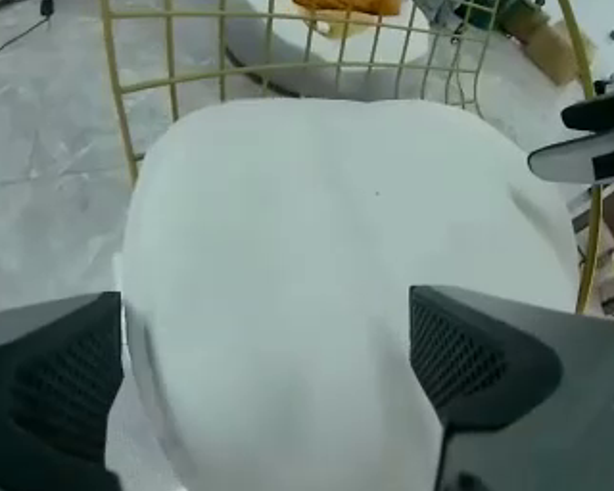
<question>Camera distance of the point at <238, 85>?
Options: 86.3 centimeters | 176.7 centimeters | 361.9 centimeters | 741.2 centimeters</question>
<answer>86.3 centimeters</answer>
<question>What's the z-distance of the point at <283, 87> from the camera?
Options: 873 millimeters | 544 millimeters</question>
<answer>873 millimeters</answer>
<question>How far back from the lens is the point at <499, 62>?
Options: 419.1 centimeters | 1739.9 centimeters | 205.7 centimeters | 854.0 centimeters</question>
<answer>205.7 centimeters</answer>
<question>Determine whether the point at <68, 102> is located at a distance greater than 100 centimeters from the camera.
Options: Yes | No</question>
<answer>No</answer>
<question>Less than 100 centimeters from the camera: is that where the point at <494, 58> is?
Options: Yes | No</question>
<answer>No</answer>
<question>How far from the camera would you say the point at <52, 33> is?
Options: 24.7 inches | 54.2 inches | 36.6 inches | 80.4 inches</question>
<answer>24.7 inches</answer>
